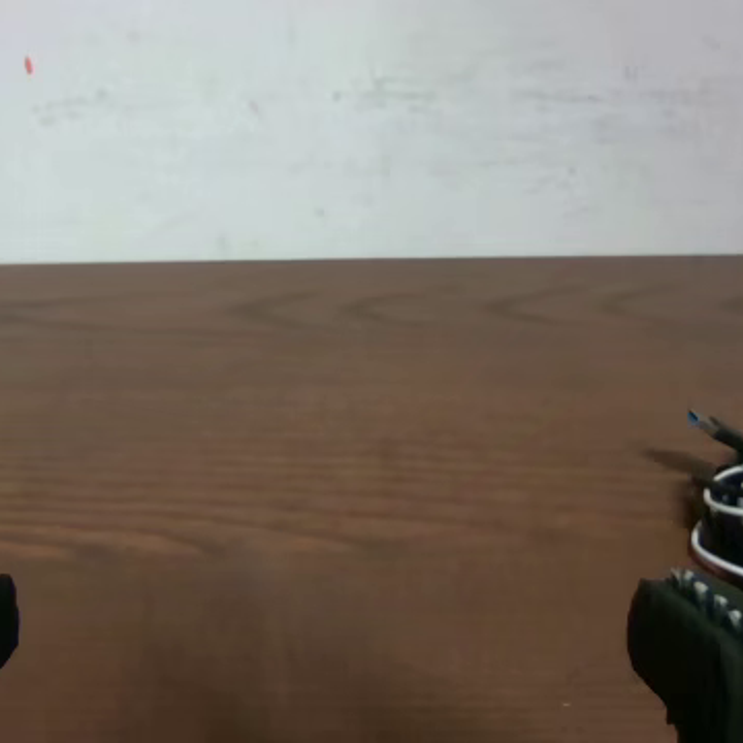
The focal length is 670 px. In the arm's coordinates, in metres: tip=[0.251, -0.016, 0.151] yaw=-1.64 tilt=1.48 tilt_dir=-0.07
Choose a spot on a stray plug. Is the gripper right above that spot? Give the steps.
Stray plug: at (706, 426)
Where the gripper would land: below the picture
Gap right in the picture ≈ 0.216 m
Gap up in the picture ≈ 0.242 m
Picture right, in the arm's axes = (cos(yaw), sin(yaw)) = (cos(-1.64), sin(-1.64)) = (-0.069, -0.998)
Picture up, in the arm's axes = (-sin(yaw), cos(yaw)) = (0.998, -0.069)
Move = gap right * picture right + gap up * picture up = 0.216 * (-0.069, -0.998) + 0.242 * (0.998, -0.069) = (0.227, -0.232) m
New position = tip + move = (0.251, -0.016) + (0.227, -0.232) = (0.478, -0.248) m
Length of the move = sqrt(0.227^2 + (-0.232)^2) = 0.325 m
Lined up (within 0.02 m)? 0.325 >= 0.02, so no
